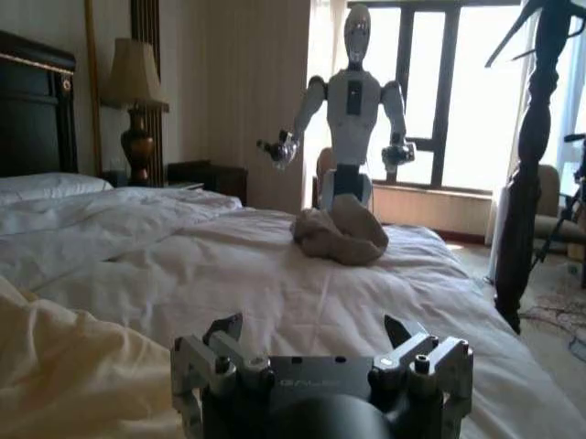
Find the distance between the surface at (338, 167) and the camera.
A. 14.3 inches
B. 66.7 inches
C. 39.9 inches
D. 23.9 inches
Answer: B.
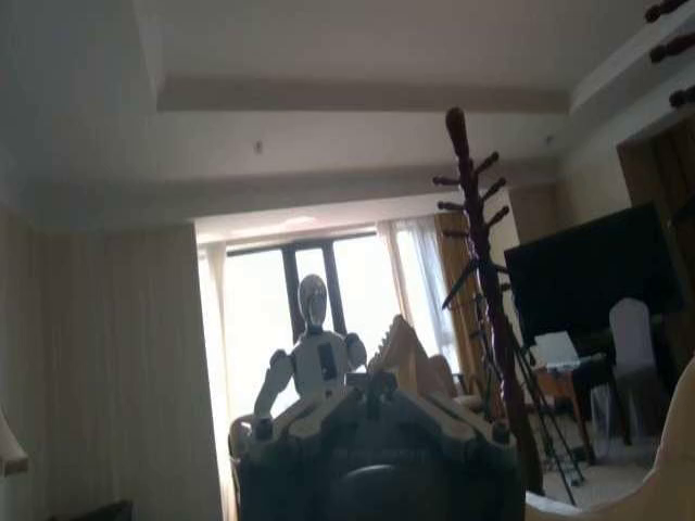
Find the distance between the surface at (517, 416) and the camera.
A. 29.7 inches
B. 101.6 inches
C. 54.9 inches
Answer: C.
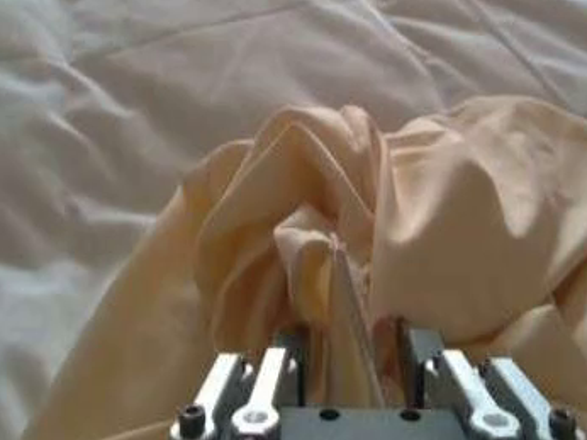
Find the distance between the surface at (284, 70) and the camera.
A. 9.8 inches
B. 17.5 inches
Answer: B.
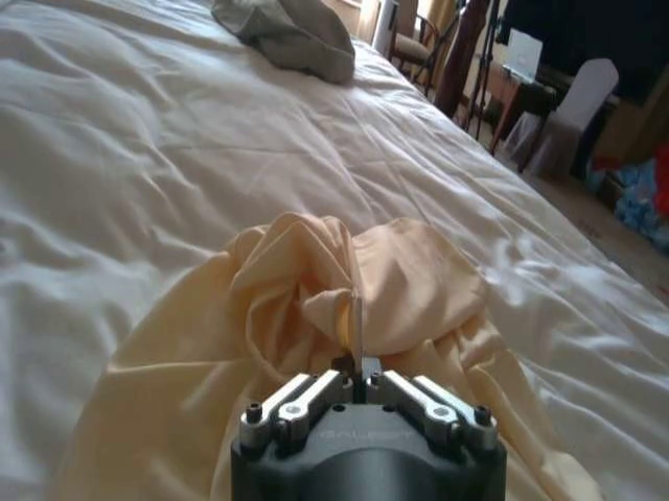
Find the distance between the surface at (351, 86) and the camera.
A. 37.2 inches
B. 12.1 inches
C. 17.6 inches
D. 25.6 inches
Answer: A.
